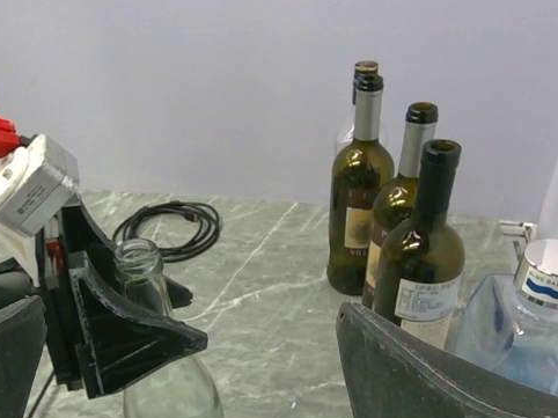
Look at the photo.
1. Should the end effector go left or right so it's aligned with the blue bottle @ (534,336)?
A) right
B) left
A) right
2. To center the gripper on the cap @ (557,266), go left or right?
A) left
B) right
B) right
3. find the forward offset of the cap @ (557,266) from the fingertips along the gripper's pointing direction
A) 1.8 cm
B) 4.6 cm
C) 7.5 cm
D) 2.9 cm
C) 7.5 cm
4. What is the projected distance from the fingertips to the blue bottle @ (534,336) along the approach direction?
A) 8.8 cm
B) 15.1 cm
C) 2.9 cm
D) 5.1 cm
D) 5.1 cm
